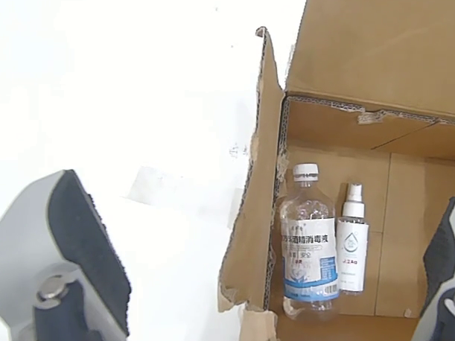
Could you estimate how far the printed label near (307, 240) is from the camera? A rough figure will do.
395mm
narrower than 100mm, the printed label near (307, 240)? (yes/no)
yes
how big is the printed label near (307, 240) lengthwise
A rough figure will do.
90mm
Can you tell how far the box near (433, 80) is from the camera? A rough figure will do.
303mm
